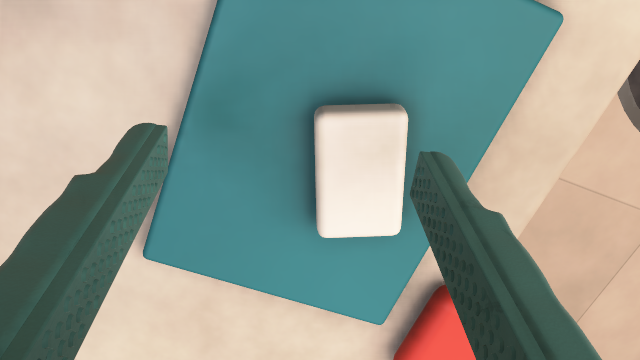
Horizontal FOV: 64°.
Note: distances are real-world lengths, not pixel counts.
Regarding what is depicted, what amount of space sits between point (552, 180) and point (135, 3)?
0.612ft

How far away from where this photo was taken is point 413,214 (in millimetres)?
221

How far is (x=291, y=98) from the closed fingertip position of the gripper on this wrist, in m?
0.04

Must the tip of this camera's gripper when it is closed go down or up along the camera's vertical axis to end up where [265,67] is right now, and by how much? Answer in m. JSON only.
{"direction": "up", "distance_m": 0.036}

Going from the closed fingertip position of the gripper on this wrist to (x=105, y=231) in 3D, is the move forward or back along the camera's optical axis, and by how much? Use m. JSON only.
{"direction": "back", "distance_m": 0.060}

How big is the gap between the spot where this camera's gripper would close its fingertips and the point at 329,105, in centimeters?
3.6

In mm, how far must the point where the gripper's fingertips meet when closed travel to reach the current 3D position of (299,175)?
42

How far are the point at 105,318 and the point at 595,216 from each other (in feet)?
4.29

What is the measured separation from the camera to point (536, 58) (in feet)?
0.63

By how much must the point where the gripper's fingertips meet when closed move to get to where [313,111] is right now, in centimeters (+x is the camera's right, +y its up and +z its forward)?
(0.6, 2.0, 3.0)

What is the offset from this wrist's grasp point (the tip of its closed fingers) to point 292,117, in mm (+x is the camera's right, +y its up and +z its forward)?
(-2, 18, 30)

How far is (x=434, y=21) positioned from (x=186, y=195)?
0.12 meters

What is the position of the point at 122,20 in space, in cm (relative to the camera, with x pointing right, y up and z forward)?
(-7.3, 5.9, 18.7)

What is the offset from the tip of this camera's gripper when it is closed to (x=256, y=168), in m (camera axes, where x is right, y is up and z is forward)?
(-0.017, -0.002, 0.040)

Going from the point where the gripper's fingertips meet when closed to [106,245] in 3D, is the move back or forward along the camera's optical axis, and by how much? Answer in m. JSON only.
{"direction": "back", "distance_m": 0.059}

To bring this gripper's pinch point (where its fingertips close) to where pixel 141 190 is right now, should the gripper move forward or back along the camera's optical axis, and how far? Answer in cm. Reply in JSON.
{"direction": "back", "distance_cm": 3.5}

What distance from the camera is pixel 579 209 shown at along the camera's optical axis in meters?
1.27

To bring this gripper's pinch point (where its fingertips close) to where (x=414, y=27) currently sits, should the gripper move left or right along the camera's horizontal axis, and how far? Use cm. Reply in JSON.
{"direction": "right", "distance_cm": 4.3}

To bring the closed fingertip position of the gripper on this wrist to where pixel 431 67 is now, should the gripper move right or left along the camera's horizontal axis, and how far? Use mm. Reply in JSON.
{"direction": "right", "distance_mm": 51}

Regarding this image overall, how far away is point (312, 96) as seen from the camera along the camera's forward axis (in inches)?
7.67
